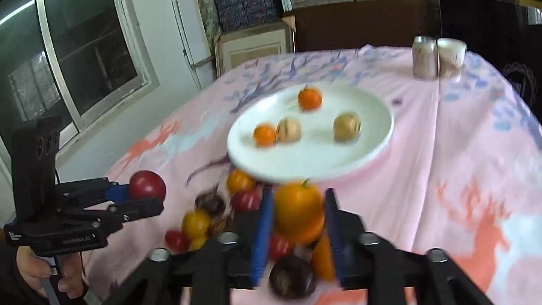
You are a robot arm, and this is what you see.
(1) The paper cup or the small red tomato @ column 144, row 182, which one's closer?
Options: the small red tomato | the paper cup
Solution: the small red tomato
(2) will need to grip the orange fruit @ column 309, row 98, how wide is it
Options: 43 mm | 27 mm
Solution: 43 mm
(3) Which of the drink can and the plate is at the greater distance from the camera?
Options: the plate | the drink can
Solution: the drink can
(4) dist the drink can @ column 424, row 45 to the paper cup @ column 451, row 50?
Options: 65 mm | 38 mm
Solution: 65 mm
